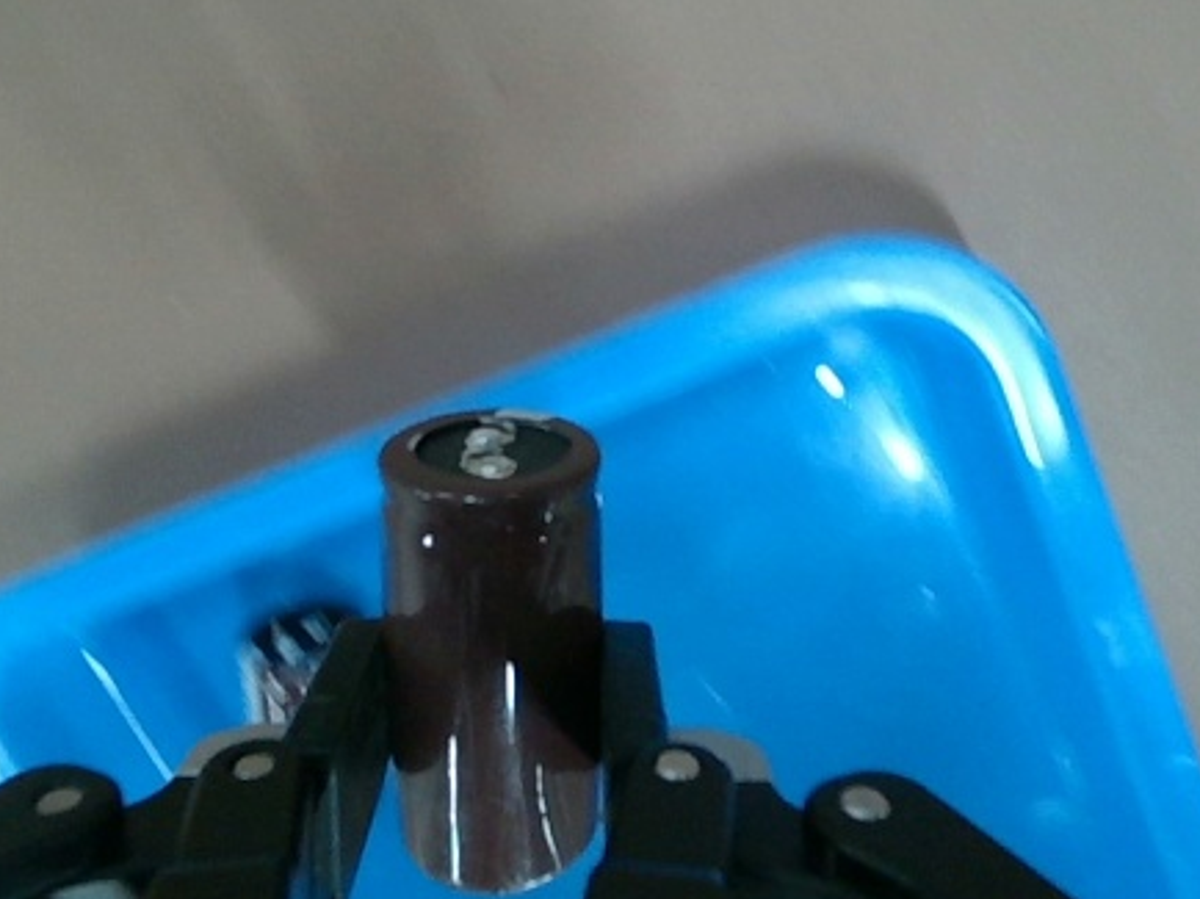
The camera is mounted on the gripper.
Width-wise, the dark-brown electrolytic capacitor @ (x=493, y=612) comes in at 3 centimeters.
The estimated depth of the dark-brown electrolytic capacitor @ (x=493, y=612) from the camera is 14 centimeters.
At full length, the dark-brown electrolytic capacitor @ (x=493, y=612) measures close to 7 centimeters.
